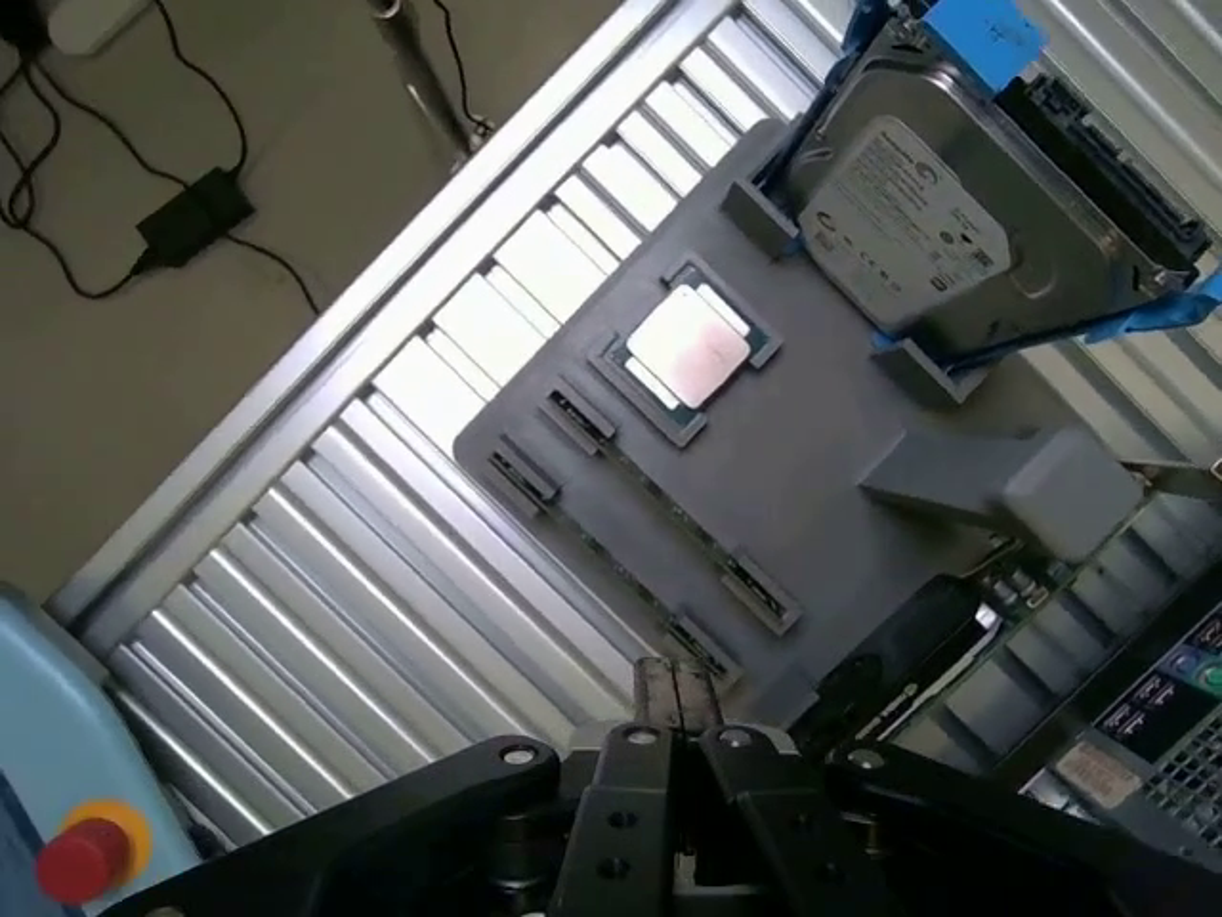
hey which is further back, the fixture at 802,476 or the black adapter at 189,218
The more distant is the black adapter.
